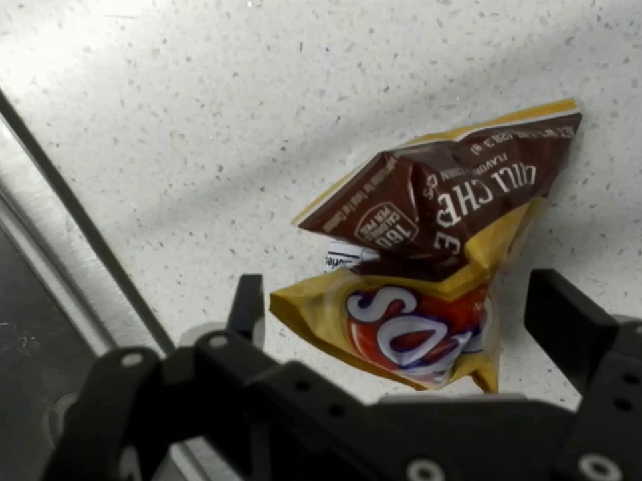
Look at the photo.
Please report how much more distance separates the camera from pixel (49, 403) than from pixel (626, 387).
By about 37.5 cm.
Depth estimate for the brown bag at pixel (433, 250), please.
It's about 16.5 cm away.
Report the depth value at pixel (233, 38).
Somewhere near 19.7 cm.
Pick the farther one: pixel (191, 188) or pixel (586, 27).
Pixel (191, 188) is further.
